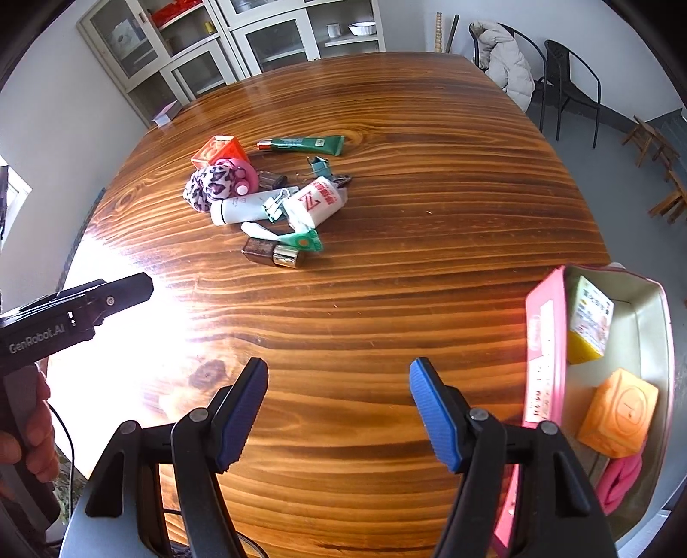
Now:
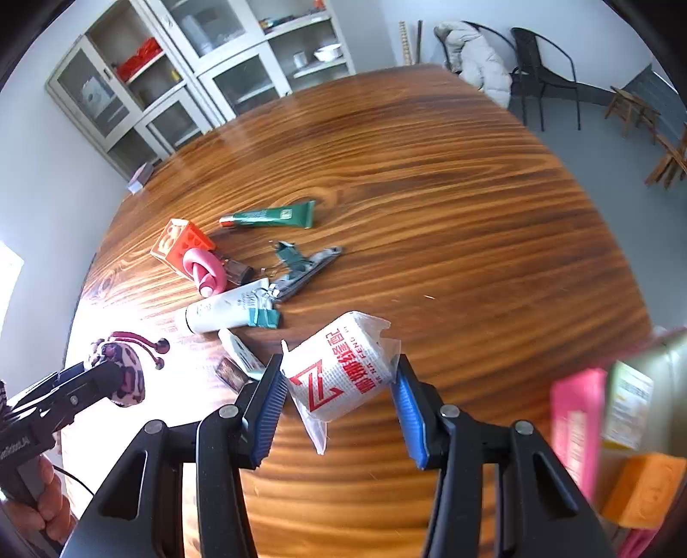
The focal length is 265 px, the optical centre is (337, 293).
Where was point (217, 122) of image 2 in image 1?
[243, 76]
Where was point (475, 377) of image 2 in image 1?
[462, 274]
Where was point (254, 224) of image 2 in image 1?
[289, 148]
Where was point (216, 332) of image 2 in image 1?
[240, 224]
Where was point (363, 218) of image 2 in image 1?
[382, 155]
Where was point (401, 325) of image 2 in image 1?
[405, 227]
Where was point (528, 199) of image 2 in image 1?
[518, 166]
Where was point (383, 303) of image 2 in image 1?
[392, 211]
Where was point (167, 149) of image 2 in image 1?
[188, 96]
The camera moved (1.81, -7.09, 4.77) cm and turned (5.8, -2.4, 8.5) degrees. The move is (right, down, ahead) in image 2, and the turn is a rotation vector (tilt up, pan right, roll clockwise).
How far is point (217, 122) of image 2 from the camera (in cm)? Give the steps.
In image 1: (243, 76)
Lens distortion: too large to triangulate
Depth by eye ≈ 121.0 cm
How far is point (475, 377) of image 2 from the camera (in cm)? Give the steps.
In image 1: (462, 274)
Lens distortion: too large to triangulate
Depth by eye ≈ 16.0 cm
